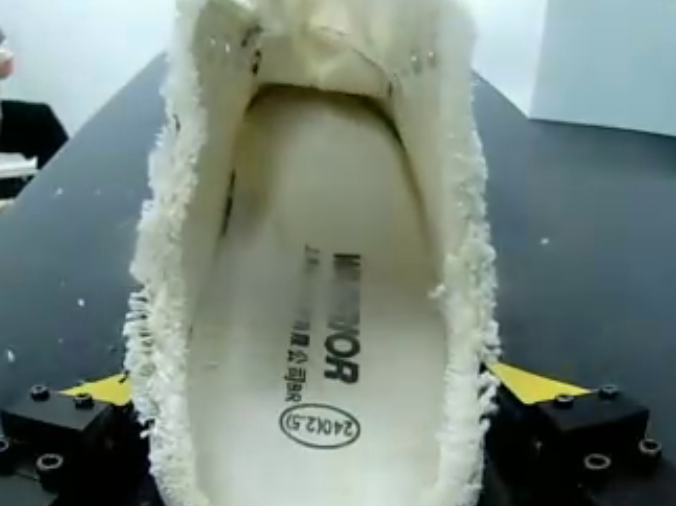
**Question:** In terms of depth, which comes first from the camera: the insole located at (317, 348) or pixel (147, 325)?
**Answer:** Pixel (147, 325), I think.

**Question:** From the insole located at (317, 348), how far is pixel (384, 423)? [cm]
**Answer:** ~2.8 cm

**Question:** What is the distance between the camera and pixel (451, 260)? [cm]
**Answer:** About 9.1 cm.

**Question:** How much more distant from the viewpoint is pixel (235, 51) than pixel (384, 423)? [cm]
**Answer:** Roughly 2.7 cm farther from the camera.

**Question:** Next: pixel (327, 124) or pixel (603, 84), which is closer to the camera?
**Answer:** Closer: pixel (327, 124)

